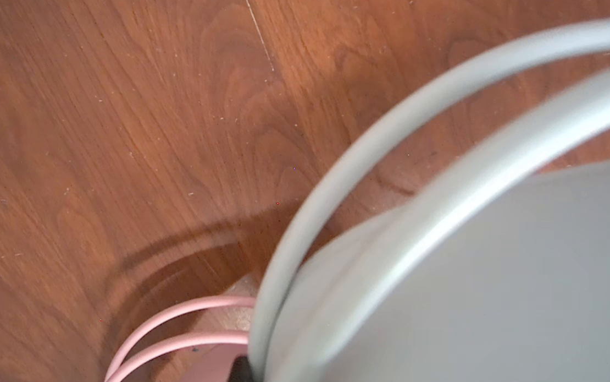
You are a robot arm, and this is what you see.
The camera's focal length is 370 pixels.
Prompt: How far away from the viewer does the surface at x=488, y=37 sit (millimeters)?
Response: 249 mm.

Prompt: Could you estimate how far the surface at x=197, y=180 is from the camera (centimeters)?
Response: 22.9 cm.

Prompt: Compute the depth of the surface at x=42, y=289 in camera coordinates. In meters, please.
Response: 0.224 m.

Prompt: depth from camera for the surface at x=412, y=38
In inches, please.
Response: 9.4 in.

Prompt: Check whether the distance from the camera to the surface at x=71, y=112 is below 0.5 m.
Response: Yes.

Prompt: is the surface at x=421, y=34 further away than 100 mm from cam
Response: Yes.

